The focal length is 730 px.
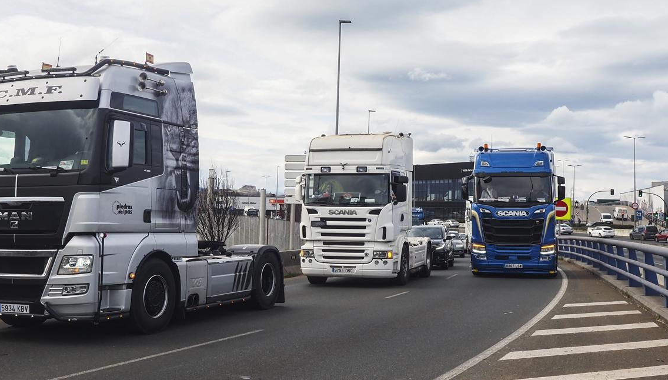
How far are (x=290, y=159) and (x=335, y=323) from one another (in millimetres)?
16462

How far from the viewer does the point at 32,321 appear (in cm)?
1132

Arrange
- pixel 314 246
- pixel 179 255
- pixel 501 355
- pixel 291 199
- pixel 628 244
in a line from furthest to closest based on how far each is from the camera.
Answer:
pixel 291 199, pixel 314 246, pixel 628 244, pixel 179 255, pixel 501 355

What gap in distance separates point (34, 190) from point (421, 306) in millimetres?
7755

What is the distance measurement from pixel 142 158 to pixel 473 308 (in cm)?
695

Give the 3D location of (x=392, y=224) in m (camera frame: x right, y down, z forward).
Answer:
(1.49, 0.88, 18.55)

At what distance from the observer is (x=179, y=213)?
11.3 meters

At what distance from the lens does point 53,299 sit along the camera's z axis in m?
9.37

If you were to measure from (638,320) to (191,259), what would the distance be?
282 inches

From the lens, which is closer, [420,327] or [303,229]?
[420,327]

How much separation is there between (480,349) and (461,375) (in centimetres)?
172

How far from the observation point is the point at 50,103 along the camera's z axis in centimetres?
993

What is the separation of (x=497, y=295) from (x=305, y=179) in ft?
18.7

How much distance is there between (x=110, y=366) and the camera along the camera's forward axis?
8.25 m

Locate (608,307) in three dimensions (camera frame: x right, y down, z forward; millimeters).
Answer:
(5152, 2215, 13548)

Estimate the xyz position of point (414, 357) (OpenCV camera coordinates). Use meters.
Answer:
(0.96, 2.01, 8.74)

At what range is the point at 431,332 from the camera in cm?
1085

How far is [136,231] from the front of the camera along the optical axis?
1029cm

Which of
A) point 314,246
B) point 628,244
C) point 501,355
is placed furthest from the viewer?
point 314,246

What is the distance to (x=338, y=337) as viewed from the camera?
1038 cm

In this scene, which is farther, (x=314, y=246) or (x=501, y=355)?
(x=314, y=246)

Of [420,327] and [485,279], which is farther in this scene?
[485,279]

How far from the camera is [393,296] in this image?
16.5 metres
